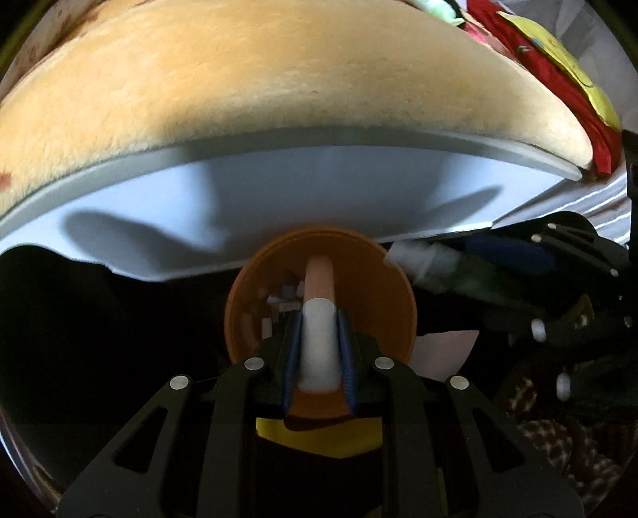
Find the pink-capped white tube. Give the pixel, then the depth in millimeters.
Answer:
(319, 303), 122 millimeters

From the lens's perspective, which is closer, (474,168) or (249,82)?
(249,82)

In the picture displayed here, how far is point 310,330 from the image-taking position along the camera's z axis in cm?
11.1

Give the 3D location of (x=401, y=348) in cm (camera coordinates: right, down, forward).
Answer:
(11.0, 12.3, 30.7)

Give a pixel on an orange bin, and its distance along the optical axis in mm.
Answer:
(382, 303), 368 mm

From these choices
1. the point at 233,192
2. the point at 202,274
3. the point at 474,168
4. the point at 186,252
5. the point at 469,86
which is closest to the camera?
the point at 469,86

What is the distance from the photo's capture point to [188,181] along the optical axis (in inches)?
6.79

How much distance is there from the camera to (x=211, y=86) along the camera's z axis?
3.14 inches

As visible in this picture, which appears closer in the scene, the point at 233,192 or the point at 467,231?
the point at 233,192

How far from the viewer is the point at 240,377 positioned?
70 mm

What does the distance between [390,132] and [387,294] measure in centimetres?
26.3

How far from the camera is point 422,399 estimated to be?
61mm

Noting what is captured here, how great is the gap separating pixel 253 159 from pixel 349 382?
0.544 feet

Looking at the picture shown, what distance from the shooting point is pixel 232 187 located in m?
0.203

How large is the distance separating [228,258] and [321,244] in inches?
6.72

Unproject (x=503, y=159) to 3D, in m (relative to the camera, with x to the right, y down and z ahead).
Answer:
(0.200, -0.109, 0.198)

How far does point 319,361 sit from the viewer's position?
103 mm

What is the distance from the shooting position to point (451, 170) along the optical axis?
24.6cm

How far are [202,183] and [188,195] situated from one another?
22 millimetres
